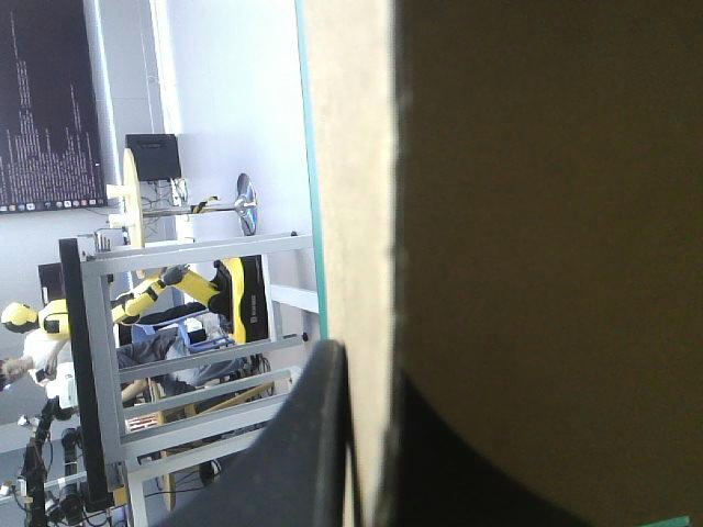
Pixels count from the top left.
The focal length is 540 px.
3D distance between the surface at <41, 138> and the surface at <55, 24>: 1.07 m
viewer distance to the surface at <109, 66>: 5.04 m
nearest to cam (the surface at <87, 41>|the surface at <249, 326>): the surface at <249, 326>
